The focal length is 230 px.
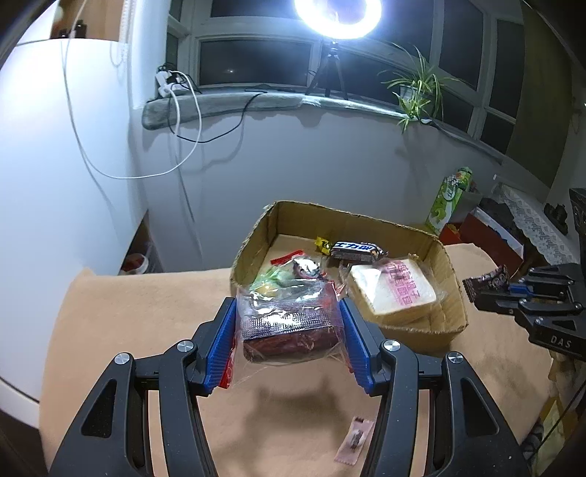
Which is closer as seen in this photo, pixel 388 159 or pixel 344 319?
pixel 344 319

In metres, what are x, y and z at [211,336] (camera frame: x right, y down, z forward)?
(-0.031, 0.036, 0.080)

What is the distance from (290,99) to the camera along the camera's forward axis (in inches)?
19.48

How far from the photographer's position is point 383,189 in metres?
0.74

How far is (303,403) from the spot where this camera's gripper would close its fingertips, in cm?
12.4

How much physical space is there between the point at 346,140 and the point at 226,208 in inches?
16.54

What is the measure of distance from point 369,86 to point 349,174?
95.9cm

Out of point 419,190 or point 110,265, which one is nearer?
point 110,265

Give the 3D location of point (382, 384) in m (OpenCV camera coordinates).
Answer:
(0.032, 0.047, 0.061)

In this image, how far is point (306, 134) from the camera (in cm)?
57.2

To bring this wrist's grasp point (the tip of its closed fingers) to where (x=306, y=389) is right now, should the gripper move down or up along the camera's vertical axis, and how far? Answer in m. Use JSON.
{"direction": "down", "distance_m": 0.106}

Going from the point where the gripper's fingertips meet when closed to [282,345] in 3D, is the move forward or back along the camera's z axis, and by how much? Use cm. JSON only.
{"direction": "back", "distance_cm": 3.7}

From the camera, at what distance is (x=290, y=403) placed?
0.17m

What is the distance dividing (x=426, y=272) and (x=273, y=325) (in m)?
0.25

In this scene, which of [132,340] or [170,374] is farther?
[132,340]

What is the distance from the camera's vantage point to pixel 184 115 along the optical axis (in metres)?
0.46

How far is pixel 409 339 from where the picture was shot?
18.4 centimetres

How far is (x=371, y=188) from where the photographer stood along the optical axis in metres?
0.73

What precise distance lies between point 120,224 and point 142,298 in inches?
12.60

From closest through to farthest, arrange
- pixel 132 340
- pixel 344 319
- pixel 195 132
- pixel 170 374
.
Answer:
pixel 170 374 → pixel 344 319 → pixel 132 340 → pixel 195 132

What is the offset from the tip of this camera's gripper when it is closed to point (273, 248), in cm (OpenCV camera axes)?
(-2.2, -2.8, 19.5)

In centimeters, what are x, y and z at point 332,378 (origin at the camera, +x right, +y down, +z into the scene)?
(4.3, 13.6, 19.6)

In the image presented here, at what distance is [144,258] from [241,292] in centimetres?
64.8

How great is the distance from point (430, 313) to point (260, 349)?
249mm

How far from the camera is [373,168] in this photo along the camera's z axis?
678 millimetres

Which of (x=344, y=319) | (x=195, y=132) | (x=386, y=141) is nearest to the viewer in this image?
(x=344, y=319)

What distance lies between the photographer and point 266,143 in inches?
22.47
